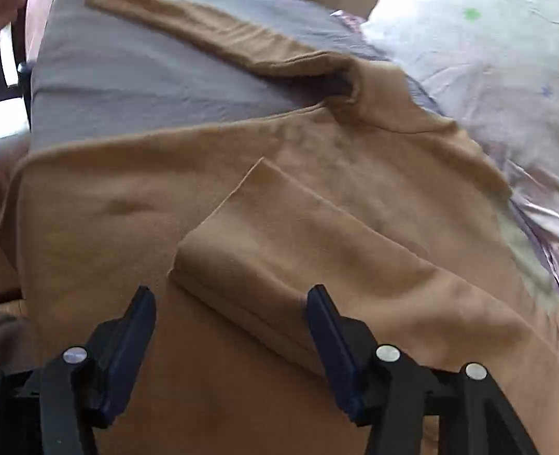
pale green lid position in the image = No pale green lid visible.
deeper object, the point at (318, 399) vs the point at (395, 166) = point at (395, 166)
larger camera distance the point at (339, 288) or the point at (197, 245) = point at (339, 288)
